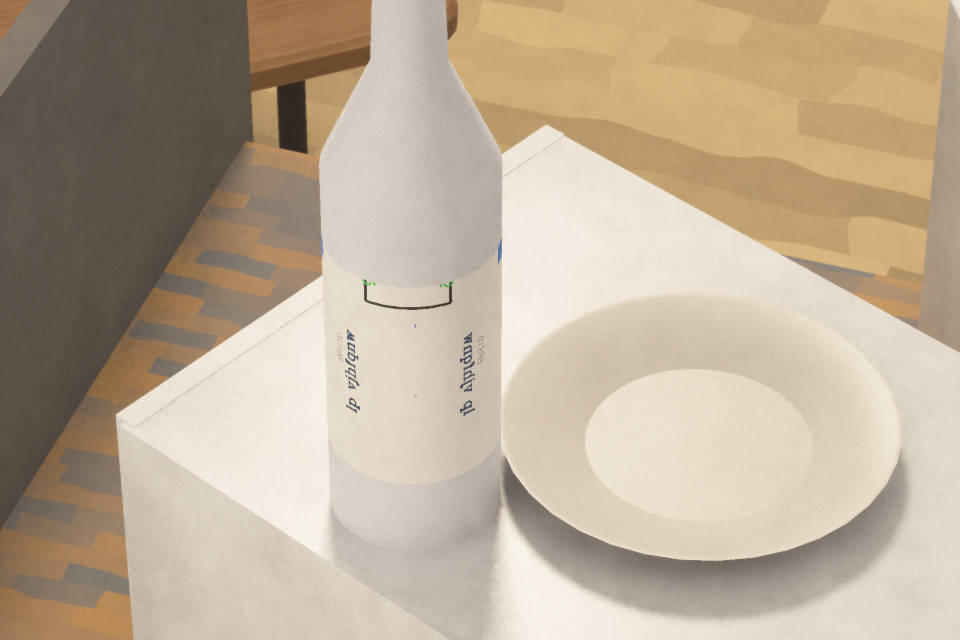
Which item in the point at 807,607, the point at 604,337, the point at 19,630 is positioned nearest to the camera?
the point at 807,607

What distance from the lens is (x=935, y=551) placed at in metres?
1.713

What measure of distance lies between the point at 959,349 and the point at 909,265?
5.424 ft

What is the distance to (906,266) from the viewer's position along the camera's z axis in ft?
12.268

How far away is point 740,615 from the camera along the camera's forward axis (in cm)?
168.2

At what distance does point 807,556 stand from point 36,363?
585mm

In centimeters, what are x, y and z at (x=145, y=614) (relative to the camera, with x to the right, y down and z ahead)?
(-15.8, 13.9, 184.5)

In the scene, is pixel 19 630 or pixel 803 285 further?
pixel 19 630

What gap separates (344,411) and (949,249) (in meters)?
0.522

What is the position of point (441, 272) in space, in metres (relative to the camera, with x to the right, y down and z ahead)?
(-0.016, -0.020, 1.613)

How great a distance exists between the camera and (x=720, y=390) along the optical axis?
1788 mm

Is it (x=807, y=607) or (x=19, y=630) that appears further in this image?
(x=19, y=630)

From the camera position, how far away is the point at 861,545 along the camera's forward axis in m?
1.715

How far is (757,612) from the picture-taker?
5.523 ft

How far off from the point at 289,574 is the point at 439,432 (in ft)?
0.376

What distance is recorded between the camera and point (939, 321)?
213.0 cm

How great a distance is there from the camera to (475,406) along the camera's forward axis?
5.487 ft

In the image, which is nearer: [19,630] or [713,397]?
[713,397]

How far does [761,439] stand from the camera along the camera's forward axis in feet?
5.782

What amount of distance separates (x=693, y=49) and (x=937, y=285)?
1900mm

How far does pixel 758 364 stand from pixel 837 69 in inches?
87.14

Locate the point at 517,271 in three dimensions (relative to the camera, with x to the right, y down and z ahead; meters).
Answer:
(0.018, -0.023, 1.860)

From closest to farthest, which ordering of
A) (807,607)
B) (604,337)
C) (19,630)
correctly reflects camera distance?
(807,607), (604,337), (19,630)
